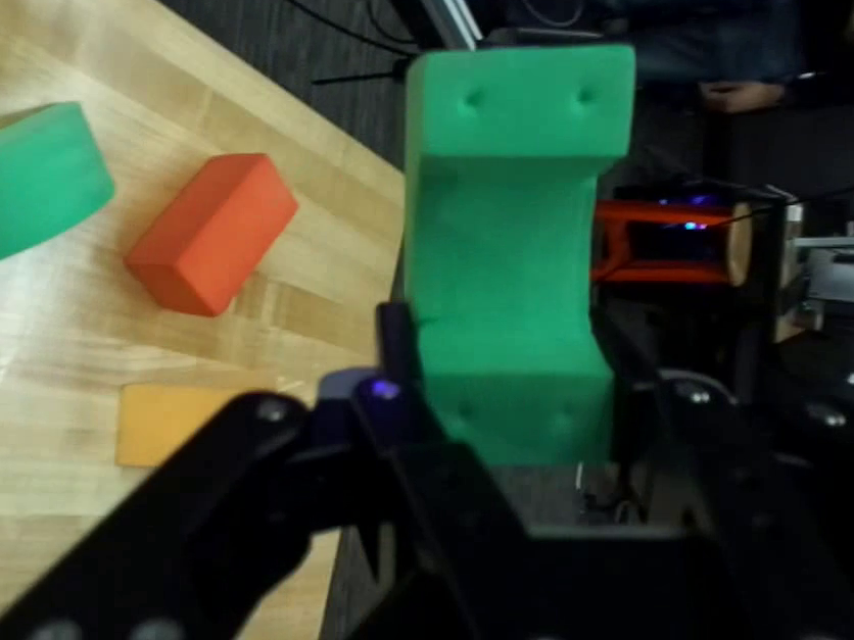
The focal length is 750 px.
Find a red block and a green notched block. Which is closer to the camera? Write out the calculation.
Red block: pixel (193, 258), depth: about 32.6 cm
Green notched block: pixel (516, 110), depth: about 13.9 cm
Compare the depths: 13.9 < 32.6
Closer: green notched block
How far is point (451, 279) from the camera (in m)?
0.154
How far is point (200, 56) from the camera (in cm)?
36.9
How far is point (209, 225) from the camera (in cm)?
33.2
